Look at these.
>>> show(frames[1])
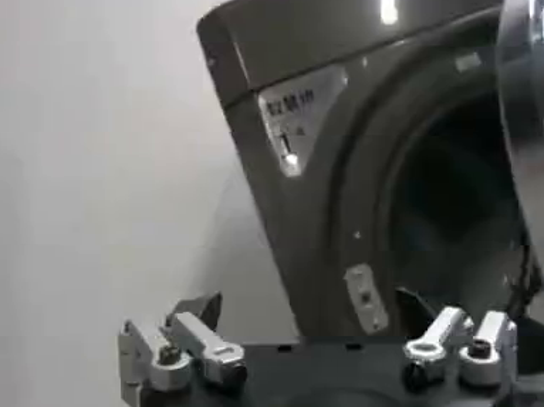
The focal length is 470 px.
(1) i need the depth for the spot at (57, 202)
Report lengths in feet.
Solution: Looks like 4.6ft.
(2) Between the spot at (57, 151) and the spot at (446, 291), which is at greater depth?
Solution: The spot at (57, 151), it's more distant.
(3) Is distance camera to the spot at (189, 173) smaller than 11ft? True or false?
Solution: true
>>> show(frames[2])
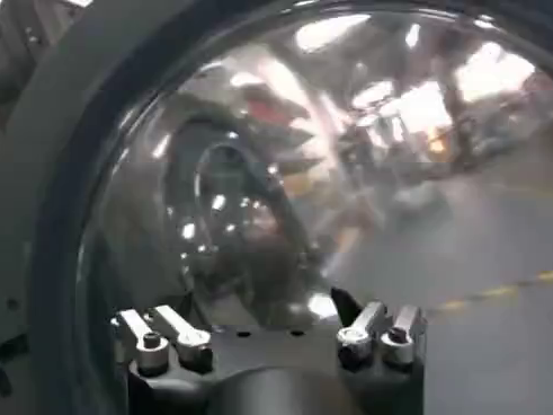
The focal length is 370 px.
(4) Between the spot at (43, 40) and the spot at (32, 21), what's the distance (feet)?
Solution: I get 0.1ft.
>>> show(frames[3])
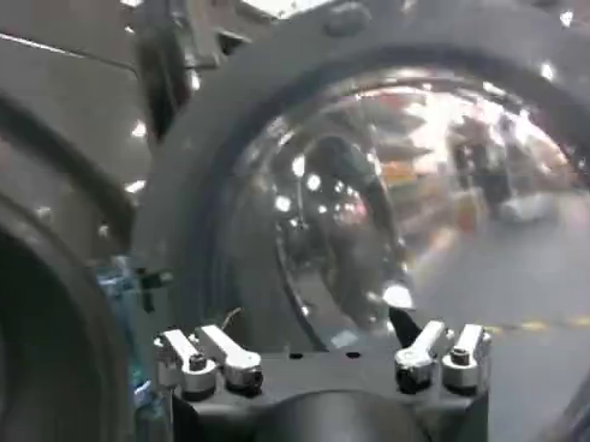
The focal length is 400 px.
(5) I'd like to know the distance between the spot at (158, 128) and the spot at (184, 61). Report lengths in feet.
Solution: My estimate is 0.5ft.
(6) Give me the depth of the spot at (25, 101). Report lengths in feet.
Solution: Approximately 1.2ft.
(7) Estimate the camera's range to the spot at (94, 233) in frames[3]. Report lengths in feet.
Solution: About 1.3ft.
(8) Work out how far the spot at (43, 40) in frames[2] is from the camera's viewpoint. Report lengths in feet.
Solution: About 1.4ft from the camera.
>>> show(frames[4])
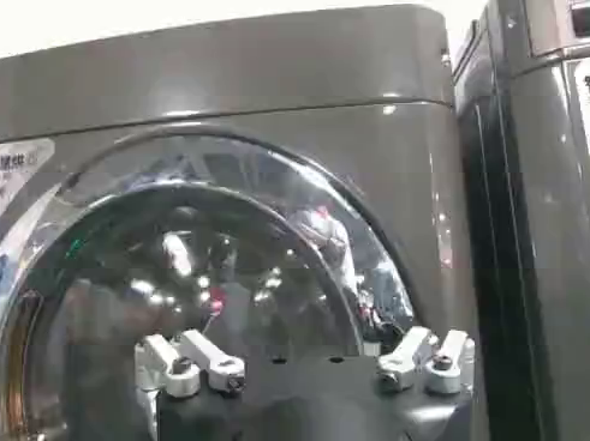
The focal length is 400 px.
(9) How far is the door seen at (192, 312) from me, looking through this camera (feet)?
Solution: Roughly 1.6ft.
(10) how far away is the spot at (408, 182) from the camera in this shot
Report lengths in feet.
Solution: It's 1.6ft away.
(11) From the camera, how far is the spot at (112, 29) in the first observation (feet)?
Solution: It's 4.8ft away.
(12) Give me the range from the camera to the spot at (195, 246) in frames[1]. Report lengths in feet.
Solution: About 4.5ft from the camera.
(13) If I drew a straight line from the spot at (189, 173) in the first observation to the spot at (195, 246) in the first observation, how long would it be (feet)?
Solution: 0.7ft
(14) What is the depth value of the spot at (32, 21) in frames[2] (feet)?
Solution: 1.5ft from the camera.
